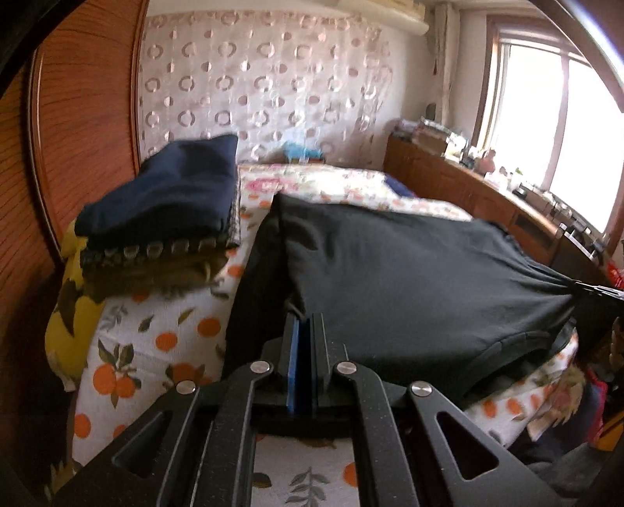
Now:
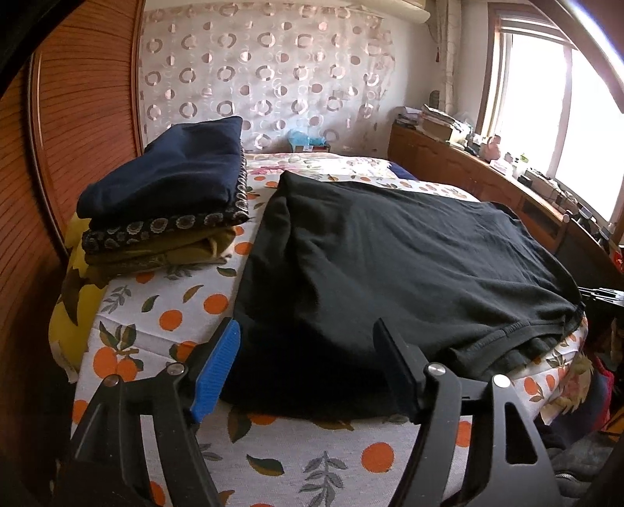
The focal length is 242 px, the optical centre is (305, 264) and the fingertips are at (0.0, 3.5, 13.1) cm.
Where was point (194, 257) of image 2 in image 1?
[188, 280]
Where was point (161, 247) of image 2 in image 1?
[156, 269]
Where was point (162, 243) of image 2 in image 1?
[157, 266]
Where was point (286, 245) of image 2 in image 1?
[277, 270]
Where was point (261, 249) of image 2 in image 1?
[253, 273]
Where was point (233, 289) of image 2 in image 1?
[226, 313]
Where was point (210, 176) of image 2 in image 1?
[204, 202]
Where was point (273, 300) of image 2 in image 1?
[263, 326]
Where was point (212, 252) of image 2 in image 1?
[206, 276]
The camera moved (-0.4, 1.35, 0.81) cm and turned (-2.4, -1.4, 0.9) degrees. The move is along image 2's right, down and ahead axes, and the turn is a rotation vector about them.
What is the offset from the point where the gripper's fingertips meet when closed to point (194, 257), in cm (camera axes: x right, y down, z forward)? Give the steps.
In image 1: (188, 280)
Lens distortion: too large to triangulate
Depth by eye ≈ 19.7 cm
Right of the camera ≈ -9.7 cm
Down from the camera ≈ -0.6 cm
From the fingertips = (right, down, depth) − fingertips = (-9.7, -0.6, 19.7) − (0.0, 3.5, 13.1) = (-9.7, -4.1, 6.6) cm
Between the fingers? no
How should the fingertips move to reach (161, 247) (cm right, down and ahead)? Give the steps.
In image 1: (156, 269)
Lens distortion: too large to triangulate
Depth by eye ≈ 17.8 cm
Right of the camera ≈ -12.1 cm
Down from the camera ≈ -1.4 cm
From the fingertips = (right, down, depth) − fingertips = (-12.1, -1.4, 17.8) − (0.0, 3.5, 13.1) = (-12.1, -4.9, 4.7) cm
Between the fingers? no
